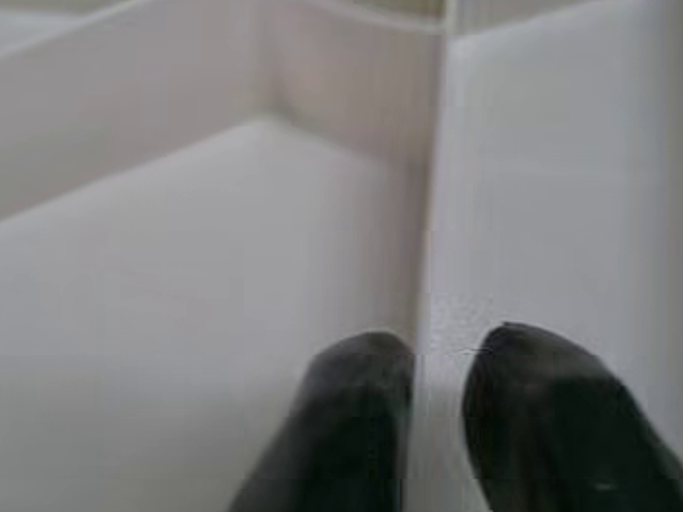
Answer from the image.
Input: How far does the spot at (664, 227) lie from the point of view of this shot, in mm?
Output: 146 millimeters
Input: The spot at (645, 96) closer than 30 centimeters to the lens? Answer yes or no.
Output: yes
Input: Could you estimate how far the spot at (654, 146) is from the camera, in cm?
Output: 15.3 centimeters
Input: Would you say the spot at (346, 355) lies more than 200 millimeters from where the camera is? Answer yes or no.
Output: no
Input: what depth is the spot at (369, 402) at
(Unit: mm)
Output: 71 millimeters
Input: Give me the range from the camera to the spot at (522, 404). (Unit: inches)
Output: 2.8 inches
